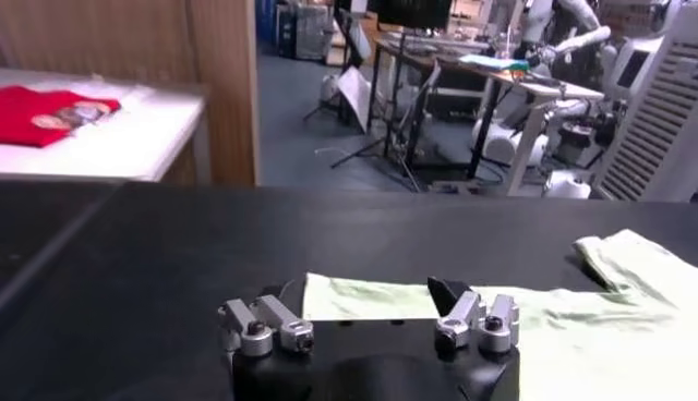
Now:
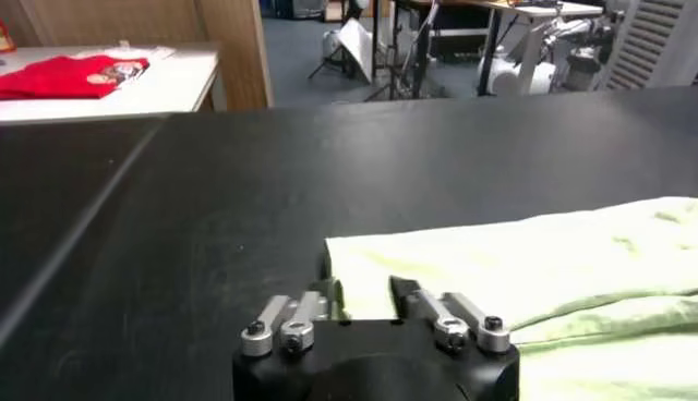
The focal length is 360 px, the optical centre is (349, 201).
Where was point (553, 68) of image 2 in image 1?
[546, 139]
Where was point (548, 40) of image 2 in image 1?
[546, 116]
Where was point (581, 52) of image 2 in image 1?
[573, 127]
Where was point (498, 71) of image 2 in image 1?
[493, 136]
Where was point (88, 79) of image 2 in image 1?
[35, 120]
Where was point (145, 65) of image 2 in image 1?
[114, 108]
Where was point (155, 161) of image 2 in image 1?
[76, 262]
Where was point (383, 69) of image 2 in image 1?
[379, 120]
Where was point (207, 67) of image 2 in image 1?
[186, 118]
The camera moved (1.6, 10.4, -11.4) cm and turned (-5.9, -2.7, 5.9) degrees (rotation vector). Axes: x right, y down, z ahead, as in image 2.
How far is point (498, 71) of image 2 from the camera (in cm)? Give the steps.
In image 1: (493, 136)
Lens distortion: small
With the camera's turn undone = (493, 136) rotated by (5.9, 2.7, -5.9) degrees = (507, 79)
Shift in x = 507 − 498 = 9 px, too small to triangulate
Depth by eye ≈ 270.7 cm
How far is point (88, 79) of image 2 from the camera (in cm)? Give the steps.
In image 1: (35, 120)
Lens distortion: small
With the camera's turn undone = (35, 120) rotated by (5.9, 2.7, -5.9) degrees = (48, 116)
Shift in x = 48 − 88 = -40 px
Pixels from centre = 48 − 349 = -301 px
Depth = (focal length × move right − pixels from centre × move ahead) / shift = (360 × 1.6 − (-301) × (-11.4)) / (-40) = (576 − 3431.4) / (-40) = -2855.4 / (-40) = 71.4 cm
